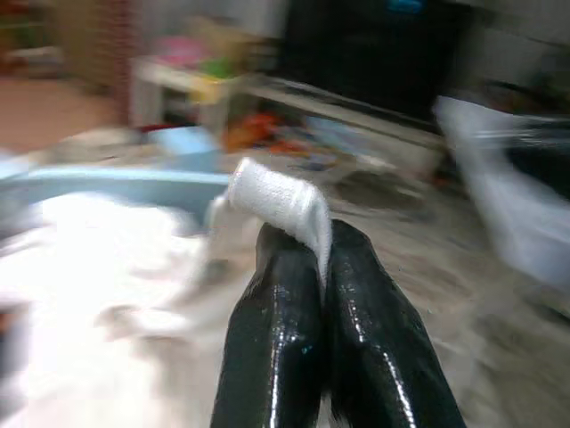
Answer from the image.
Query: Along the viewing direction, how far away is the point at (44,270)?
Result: Looking through the camera, the point at (44,270) is about 12.0in away.
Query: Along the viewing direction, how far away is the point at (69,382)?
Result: Looking through the camera, the point at (69,382) is about 8.7in away.
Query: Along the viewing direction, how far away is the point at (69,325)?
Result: Looking through the camera, the point at (69,325) is about 10.1in away.
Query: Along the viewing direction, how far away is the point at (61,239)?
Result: Looking through the camera, the point at (61,239) is about 13.4in away.
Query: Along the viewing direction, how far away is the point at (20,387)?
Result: Looking through the camera, the point at (20,387) is about 8.6in away.
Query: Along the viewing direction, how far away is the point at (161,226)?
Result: Looking through the camera, the point at (161,226) is about 14.1in away.
